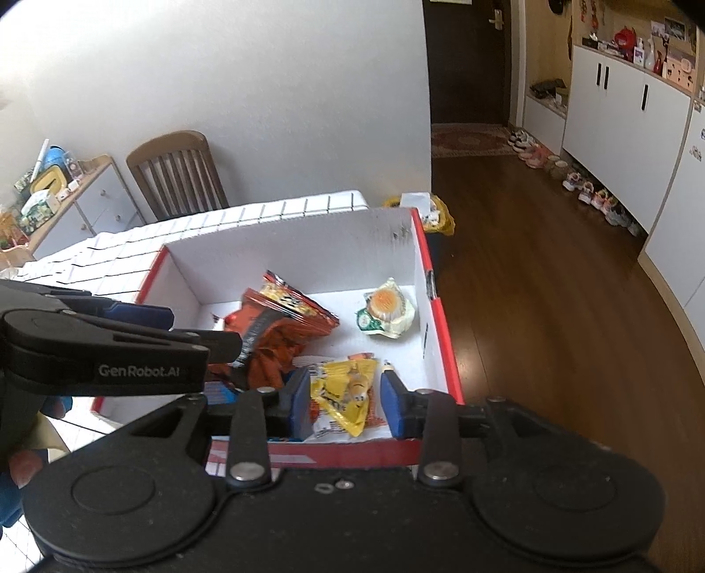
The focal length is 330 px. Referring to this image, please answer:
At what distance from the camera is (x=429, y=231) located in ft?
3.787

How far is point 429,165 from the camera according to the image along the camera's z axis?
117.3 centimetres

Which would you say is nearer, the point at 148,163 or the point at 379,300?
the point at 379,300

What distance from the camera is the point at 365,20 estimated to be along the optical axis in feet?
2.474

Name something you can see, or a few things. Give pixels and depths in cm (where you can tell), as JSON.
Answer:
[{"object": "soft yellow packet", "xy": [348, 392], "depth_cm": 23.6}, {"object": "stick snack", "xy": [390, 368]}]

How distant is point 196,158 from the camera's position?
1030mm

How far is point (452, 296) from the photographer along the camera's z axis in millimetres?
1299

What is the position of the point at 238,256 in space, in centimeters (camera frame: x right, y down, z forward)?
(-11.8, -4.8, 34.1)

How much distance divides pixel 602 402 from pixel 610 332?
33.9cm

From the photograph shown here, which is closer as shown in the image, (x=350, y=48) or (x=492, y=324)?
(x=350, y=48)

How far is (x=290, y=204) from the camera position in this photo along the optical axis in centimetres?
52.4

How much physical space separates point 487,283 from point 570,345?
0.448m

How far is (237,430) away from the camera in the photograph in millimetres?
72

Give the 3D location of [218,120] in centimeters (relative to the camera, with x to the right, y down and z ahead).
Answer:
(-46.4, -65.0, 99.6)

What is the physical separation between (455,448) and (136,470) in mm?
68

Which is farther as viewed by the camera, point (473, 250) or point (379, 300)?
point (473, 250)

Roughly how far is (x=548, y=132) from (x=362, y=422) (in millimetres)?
2588

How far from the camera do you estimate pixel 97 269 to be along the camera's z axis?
0.516 m
